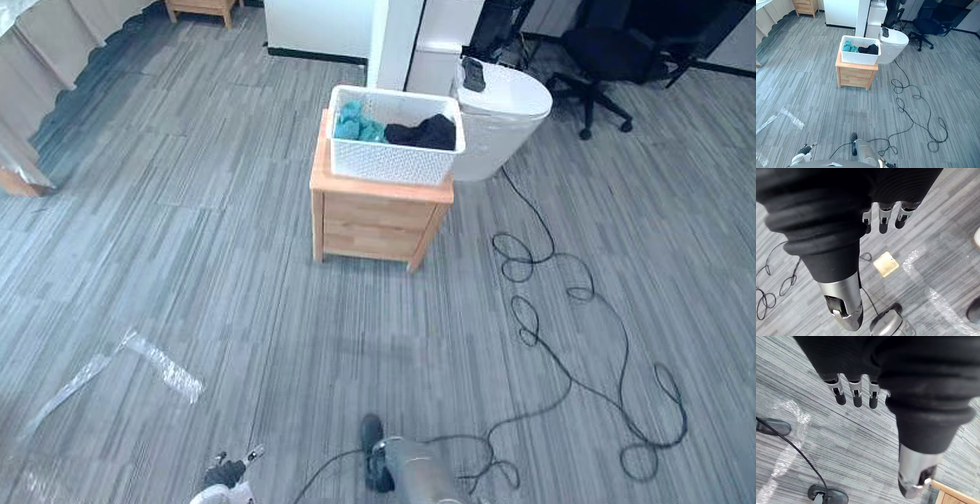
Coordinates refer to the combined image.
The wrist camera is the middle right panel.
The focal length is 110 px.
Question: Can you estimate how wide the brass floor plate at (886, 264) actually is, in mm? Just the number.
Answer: 114

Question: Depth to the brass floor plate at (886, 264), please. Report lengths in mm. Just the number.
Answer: 608

